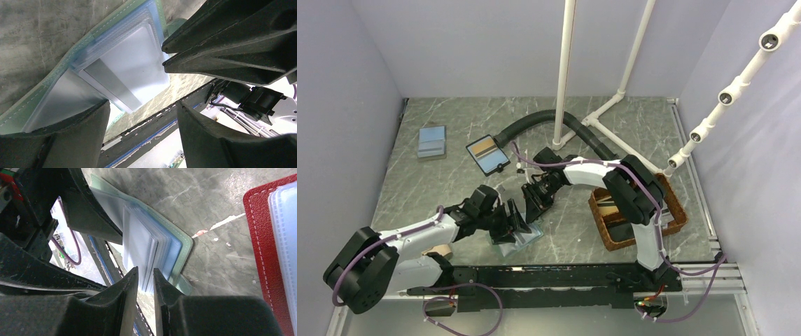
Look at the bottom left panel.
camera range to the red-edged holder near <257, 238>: 8 cm
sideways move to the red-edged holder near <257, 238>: right by 6 cm
